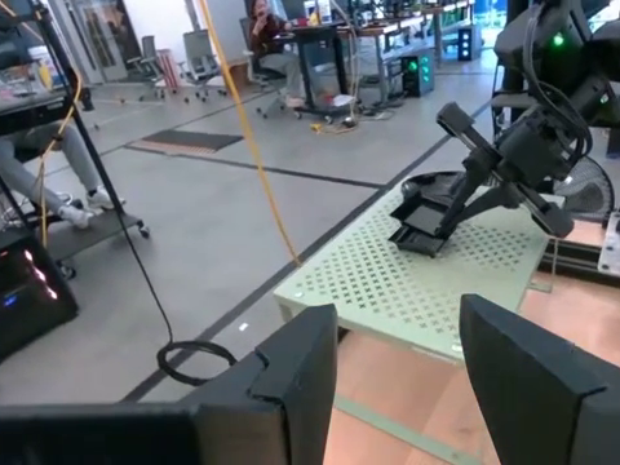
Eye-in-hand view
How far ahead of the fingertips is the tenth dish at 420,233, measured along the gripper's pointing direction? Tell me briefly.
Approx. 36.2 centimeters.
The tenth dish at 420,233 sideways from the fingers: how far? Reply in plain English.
6.3 centimeters to the right to line up with the tenth dish at 420,233.
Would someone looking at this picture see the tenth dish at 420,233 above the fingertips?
Yes.
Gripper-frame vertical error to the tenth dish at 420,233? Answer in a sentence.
In gripper coordinates, the vertical correction needed to align with the tenth dish at 420,233 is 10.6 centimeters down.
